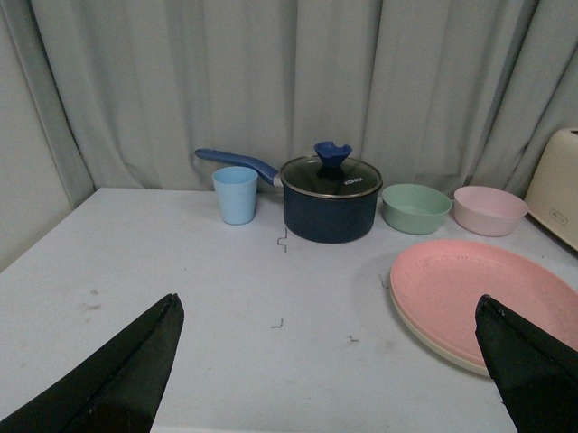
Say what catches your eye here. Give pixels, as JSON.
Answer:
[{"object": "beige plate", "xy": [470, 302]}]

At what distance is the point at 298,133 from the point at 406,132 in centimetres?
19.1

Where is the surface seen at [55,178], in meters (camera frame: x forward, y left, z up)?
(0.637, 0.416, 0.078)

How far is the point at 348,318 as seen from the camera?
17.47 inches

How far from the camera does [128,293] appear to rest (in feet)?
1.578

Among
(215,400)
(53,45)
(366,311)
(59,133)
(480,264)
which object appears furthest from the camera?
(59,133)

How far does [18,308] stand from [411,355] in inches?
19.11

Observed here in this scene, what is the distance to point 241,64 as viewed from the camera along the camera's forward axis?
0.583 meters

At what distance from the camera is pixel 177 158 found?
69.2 centimetres

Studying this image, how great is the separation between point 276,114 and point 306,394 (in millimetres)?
456

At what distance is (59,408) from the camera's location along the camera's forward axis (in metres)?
0.061

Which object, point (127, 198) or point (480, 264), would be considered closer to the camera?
point (480, 264)

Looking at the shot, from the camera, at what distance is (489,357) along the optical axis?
0.308 feet

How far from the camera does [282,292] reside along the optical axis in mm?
485

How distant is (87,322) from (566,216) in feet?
2.355

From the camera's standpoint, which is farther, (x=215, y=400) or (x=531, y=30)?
(x=531, y=30)

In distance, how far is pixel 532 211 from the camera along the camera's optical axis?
64.7 cm

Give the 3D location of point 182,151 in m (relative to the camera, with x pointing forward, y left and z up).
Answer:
(0.680, 0.200, 0.134)
